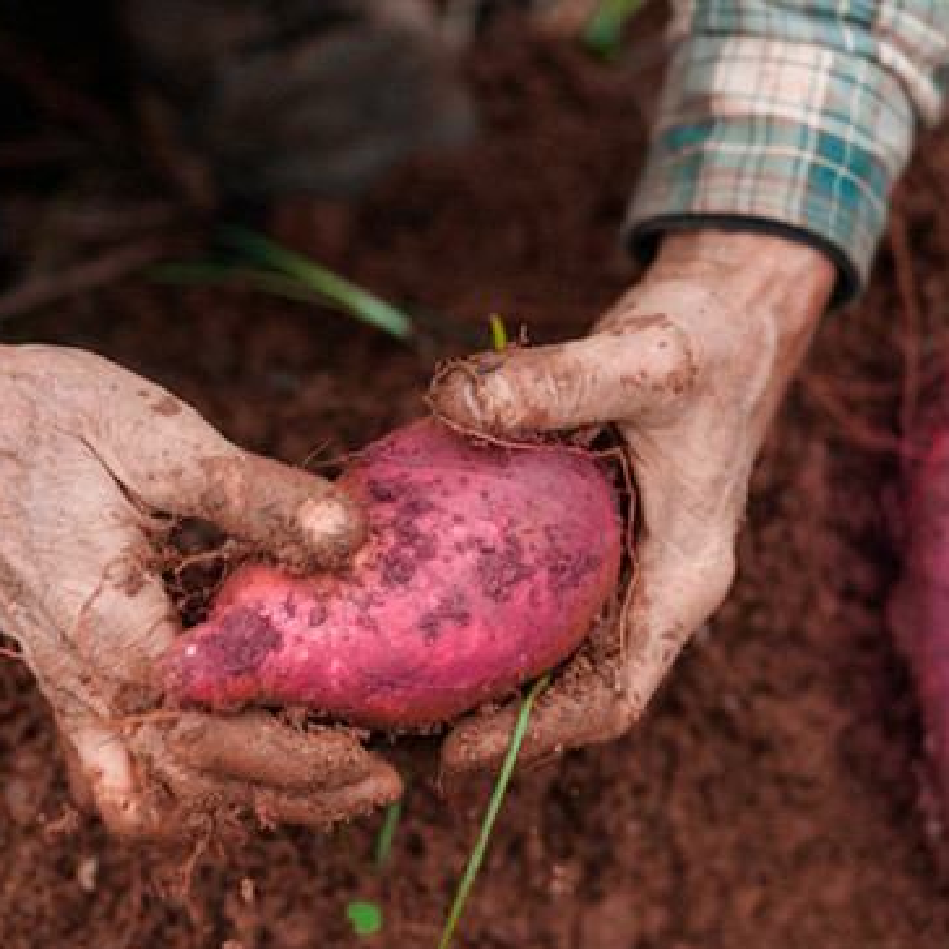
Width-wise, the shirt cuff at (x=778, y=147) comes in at 8.4 centimetres.
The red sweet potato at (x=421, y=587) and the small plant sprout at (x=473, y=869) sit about 8.9 centimetres from each other.
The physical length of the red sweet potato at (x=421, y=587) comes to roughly 13.9 centimetres.
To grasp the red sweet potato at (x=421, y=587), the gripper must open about 7.8 centimetres.
